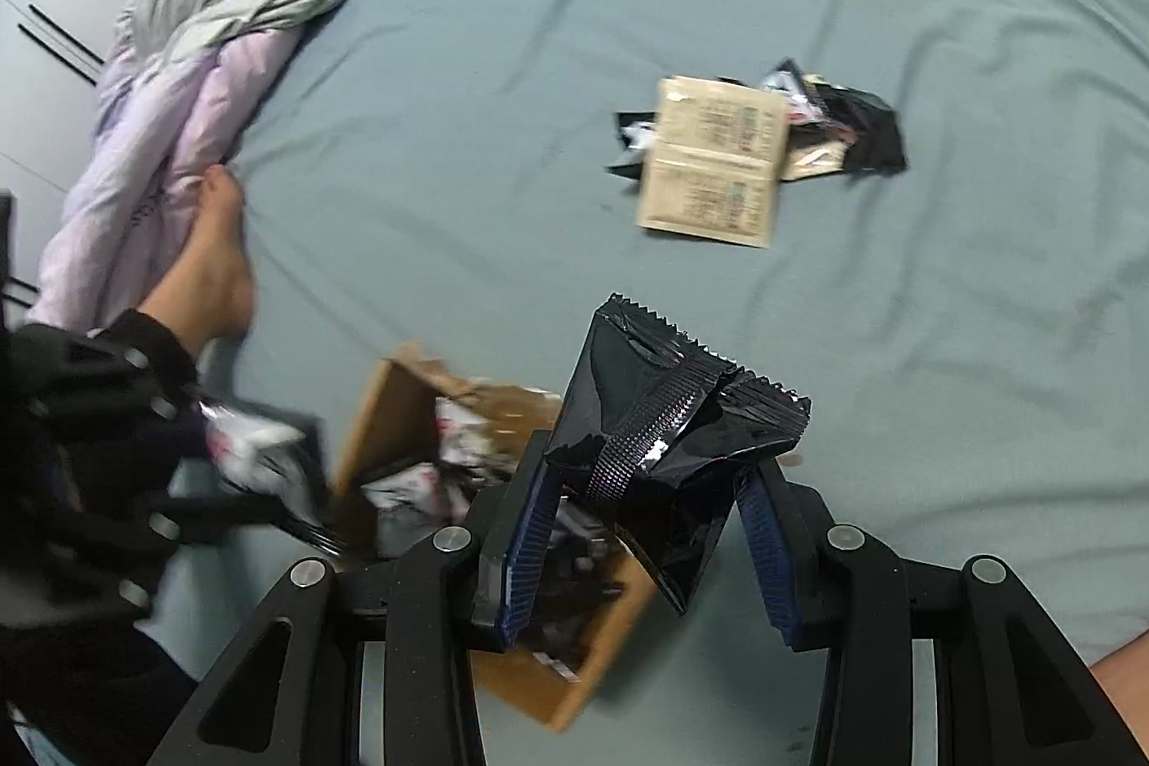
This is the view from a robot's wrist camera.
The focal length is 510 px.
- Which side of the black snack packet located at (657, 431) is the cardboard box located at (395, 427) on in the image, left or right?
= left
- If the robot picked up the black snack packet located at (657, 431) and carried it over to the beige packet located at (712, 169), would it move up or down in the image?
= up
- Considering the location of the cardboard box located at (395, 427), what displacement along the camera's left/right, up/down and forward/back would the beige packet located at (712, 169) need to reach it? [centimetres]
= left: 17.6, down: 14.5 and back: 3.2
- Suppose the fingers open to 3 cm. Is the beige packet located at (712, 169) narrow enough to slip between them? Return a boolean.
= false
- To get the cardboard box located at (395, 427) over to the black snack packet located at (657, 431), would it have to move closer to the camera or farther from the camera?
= closer
